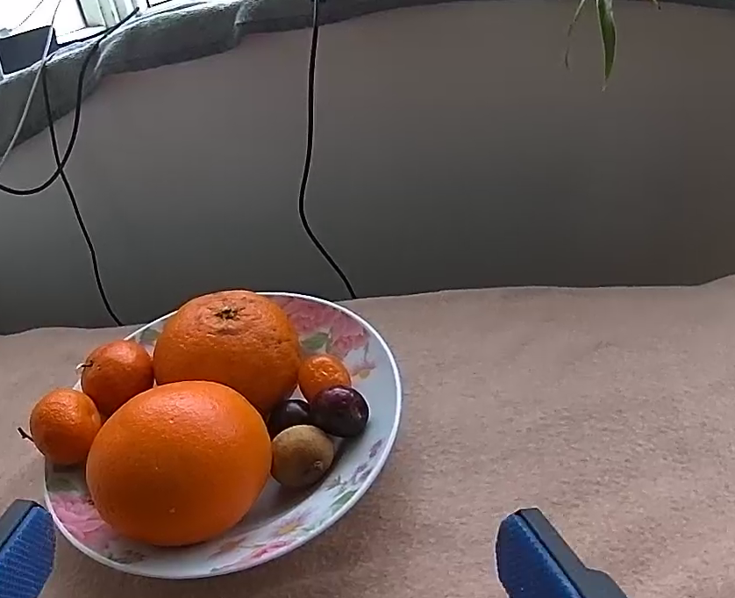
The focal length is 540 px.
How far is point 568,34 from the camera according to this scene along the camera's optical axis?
368mm

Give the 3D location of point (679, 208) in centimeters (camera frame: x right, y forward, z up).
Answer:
(29.4, 44.1, 9.0)

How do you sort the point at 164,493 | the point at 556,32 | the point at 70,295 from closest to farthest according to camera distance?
the point at 164,493
the point at 556,32
the point at 70,295

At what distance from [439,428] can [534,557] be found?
0.163 m

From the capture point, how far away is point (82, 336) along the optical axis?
36.0cm

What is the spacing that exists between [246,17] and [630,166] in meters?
0.335

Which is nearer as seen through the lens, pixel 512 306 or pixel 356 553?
pixel 356 553

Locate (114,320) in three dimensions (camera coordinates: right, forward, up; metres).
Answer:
(-0.267, 0.530, -0.019)

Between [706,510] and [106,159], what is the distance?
500 mm

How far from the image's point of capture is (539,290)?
33.2cm

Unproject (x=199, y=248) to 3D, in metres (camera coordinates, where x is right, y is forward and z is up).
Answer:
(-0.153, 0.481, 0.048)

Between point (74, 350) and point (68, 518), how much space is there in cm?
18.1

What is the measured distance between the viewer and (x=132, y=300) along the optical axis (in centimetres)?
51.6

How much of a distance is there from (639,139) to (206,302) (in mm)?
379

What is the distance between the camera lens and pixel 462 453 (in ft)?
0.789

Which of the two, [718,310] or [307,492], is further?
[718,310]

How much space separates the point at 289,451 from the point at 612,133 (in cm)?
37.2

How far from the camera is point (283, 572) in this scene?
0.197m

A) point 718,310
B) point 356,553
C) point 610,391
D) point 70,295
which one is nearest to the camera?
point 356,553

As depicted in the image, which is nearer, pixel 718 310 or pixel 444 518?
pixel 444 518

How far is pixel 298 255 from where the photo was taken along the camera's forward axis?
19.00 inches

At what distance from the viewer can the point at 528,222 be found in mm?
459

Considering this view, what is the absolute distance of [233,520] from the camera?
190 millimetres
